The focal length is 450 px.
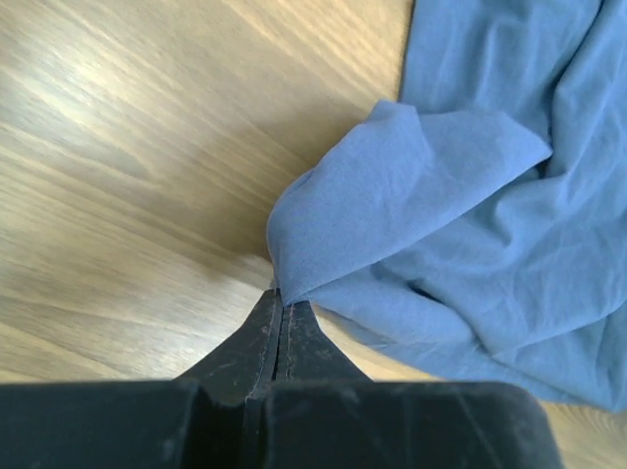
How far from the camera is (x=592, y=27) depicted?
0.298 metres

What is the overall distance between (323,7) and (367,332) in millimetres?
171

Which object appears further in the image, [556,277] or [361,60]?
[556,277]

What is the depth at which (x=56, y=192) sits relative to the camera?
172mm

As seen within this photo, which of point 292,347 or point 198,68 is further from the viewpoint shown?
point 198,68

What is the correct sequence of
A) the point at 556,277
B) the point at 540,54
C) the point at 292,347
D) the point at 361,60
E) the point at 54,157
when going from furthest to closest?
the point at 556,277 → the point at 540,54 → the point at 361,60 → the point at 54,157 → the point at 292,347

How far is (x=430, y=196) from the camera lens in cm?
21.9

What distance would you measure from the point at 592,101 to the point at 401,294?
0.185 m

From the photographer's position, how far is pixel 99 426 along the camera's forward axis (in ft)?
0.102

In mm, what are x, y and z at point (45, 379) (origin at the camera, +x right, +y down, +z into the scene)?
(-111, 60, 178)

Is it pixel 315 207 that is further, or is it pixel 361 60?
pixel 361 60

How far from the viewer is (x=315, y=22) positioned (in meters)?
0.216

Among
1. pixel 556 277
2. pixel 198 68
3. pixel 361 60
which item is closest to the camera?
pixel 198 68

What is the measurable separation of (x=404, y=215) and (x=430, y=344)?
0.099 meters

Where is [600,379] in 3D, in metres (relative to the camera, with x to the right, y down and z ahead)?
(0.231, 0.117, 0.356)

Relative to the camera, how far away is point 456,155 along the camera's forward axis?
0.751 ft

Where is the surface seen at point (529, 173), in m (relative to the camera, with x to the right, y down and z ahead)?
(0.139, -0.039, 0.289)

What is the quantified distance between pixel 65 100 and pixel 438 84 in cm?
18.6

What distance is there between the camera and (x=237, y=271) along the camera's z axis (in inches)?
8.42

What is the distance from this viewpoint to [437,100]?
0.252 meters

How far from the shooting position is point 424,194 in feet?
0.717

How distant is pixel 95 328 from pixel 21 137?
8.1 centimetres

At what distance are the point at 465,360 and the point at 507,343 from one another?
2.9cm
